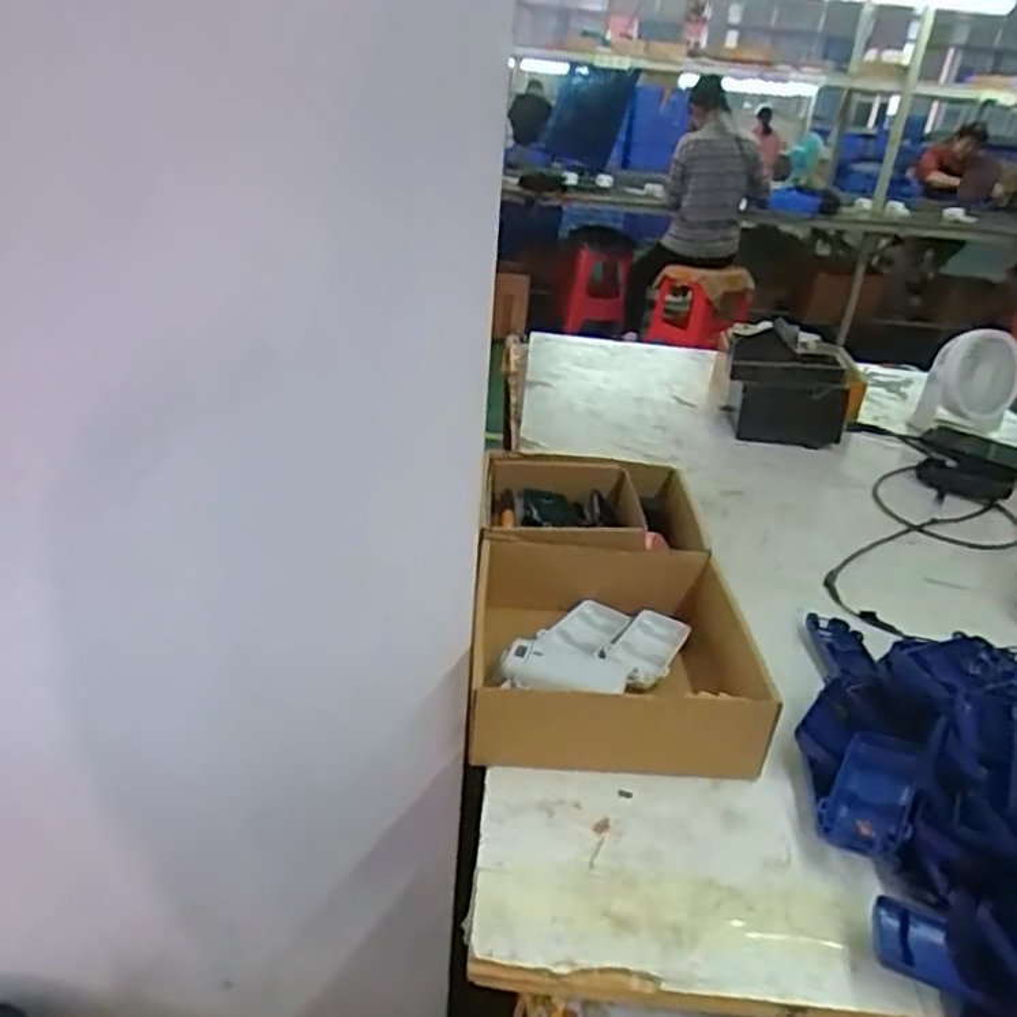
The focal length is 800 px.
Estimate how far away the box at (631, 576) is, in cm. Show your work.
Endpoints: (623, 461), (623, 772)
Actual span ≈ 26.9 cm
Span in the image = 772 - 461 = 311 px
Distance from the camera = focal length · actual span / span in the image = 800 · 26.9 / 311 = 69.2 cm
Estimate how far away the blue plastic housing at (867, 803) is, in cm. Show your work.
Endpoints: (880, 734), (856, 852)
Actual span ≈ 8.0 cm
Span in the image = √((880 - 856)² + (852 - 734)²) = 120 px
Distance from the camera = focal length · actual span / span in the image = 800 · 8.0 / 120 = 53.3 cm
